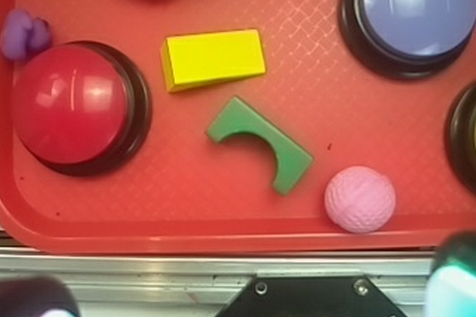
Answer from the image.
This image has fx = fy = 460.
the pink dimpled ball at (359,198) depth value:
10.9 inches
the green arch block at (271,133) depth value:
11.1 inches
the flat red plastic tray at (286,219) depth value:
11.5 inches
the purple toy at (23,34) depth value:
11.1 inches
the yellow block at (214,59) depth value:
11.4 inches
required jaw opening for the pink dimpled ball at (359,198):
1.7 inches
